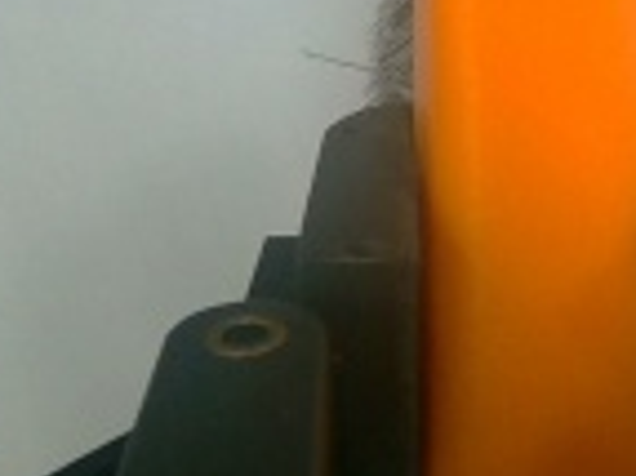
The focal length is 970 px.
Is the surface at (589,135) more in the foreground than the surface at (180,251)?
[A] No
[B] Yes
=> [B] Yes
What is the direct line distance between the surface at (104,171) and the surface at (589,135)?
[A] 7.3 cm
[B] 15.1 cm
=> [B] 15.1 cm
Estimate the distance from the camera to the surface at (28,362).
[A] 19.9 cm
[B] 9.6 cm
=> [A] 19.9 cm
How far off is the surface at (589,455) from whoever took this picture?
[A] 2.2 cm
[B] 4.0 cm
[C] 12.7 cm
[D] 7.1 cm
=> [D] 7.1 cm
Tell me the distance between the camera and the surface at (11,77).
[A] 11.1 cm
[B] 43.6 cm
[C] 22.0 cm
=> [C] 22.0 cm
